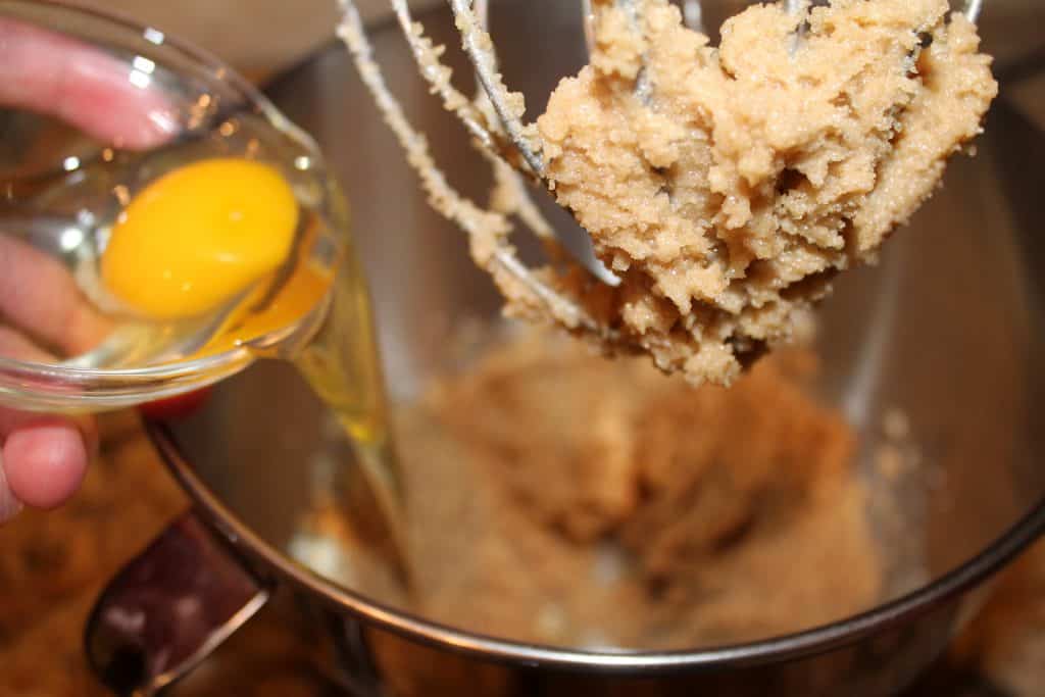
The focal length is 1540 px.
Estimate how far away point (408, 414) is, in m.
0.398
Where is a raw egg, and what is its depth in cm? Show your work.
Pixel: (200, 237)
Opposite edges: (105, 288), (290, 187)
Span in pixels = sqrt((290 - 105)^2 + (288 - 187)^2) = 211 px
Physical span: about 4.0 cm
Depth = focal length * physical span / span in pixels = 1540 * 4.0 / 211 = 29.2 cm
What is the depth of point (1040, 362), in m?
0.321
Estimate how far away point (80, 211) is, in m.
0.305
